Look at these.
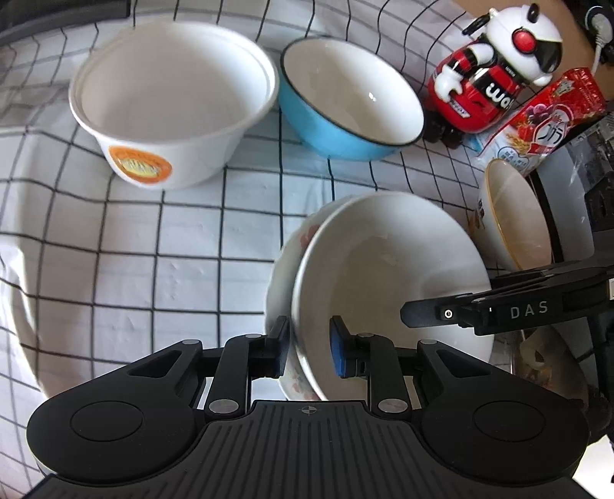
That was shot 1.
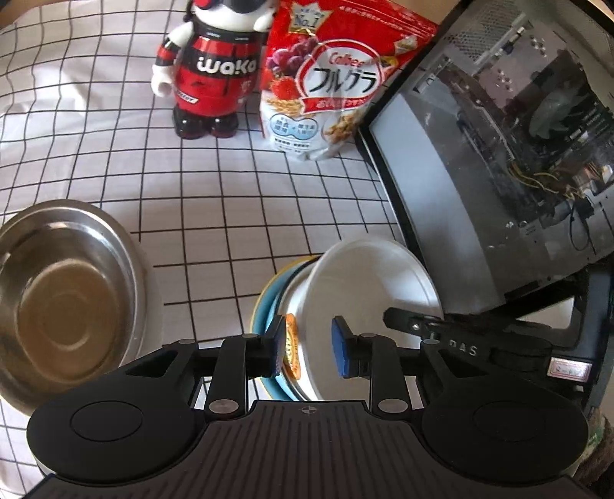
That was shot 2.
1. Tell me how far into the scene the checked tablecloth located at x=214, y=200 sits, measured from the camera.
around 315 mm
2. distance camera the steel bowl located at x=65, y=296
around 187 mm
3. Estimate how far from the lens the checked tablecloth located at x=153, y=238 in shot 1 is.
around 188 mm
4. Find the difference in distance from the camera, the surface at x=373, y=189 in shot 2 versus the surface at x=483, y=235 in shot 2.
around 157 mm
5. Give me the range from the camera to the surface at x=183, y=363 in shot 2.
around 76 mm
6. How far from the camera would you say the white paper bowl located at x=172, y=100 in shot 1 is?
around 211 mm
